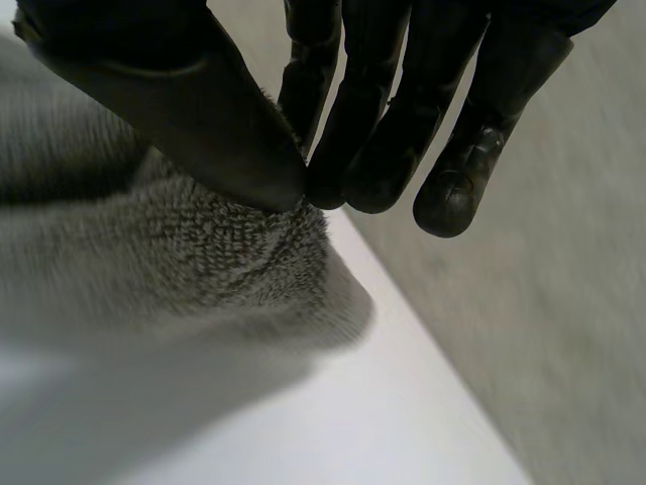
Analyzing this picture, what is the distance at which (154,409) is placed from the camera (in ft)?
0.974

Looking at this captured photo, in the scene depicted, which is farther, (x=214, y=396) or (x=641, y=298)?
(x=641, y=298)

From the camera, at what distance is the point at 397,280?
61.0 cm

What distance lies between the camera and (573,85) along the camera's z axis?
0.491 m

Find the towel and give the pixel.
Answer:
(202,263)

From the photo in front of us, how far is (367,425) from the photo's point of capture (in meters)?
0.417

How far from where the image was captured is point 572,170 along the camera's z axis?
1.627ft

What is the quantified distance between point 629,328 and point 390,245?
0.316 meters

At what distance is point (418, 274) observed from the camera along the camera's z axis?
595 millimetres

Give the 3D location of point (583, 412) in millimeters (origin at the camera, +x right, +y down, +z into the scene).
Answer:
(338, 222, 503)

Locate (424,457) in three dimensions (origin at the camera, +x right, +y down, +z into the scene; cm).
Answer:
(11.6, 24.0, 43.5)

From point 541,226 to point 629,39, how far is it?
0.236 metres

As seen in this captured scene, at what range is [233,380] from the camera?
0.350 m

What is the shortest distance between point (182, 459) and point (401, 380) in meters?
0.285

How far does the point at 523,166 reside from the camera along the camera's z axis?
522mm

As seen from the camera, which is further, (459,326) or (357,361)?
(459,326)

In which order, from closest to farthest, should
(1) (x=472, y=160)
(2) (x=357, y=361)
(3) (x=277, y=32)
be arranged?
(1) (x=472, y=160), (2) (x=357, y=361), (3) (x=277, y=32)

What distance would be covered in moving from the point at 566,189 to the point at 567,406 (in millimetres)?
281
